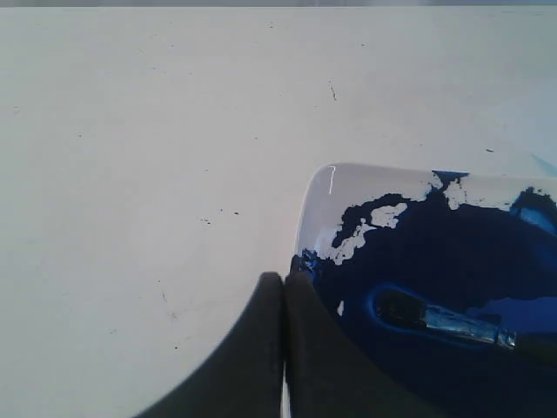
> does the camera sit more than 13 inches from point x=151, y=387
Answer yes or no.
No
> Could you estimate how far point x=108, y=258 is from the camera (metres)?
0.294 metres
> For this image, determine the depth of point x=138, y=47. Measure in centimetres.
54.1 centimetres
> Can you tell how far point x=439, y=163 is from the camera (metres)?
0.376 metres
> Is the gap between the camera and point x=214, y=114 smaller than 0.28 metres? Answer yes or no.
No
